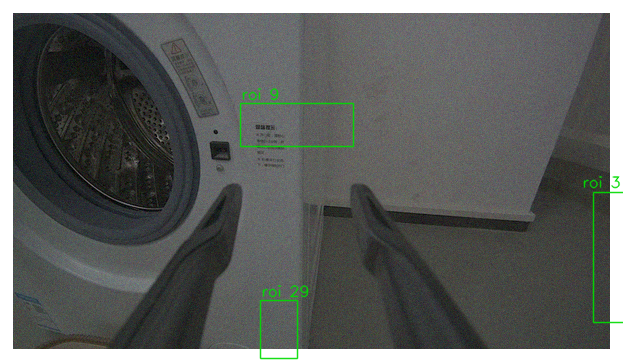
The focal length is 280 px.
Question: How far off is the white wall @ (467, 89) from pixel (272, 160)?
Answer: 0.74 metres

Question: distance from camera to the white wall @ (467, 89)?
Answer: 0.80 metres

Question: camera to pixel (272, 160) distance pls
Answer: 0.29 metres

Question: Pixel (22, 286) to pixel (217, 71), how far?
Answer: 0.61 metres

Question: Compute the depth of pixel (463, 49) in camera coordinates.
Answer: 0.76 metres

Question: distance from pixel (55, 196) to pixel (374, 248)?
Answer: 0.54 metres

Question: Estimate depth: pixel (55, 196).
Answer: 0.41 metres

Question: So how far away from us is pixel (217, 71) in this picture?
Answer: 0.27 metres

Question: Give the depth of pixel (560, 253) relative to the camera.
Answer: 0.87 metres

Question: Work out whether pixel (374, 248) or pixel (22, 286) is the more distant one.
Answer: pixel (22, 286)

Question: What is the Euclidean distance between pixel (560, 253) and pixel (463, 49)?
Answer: 0.68 metres

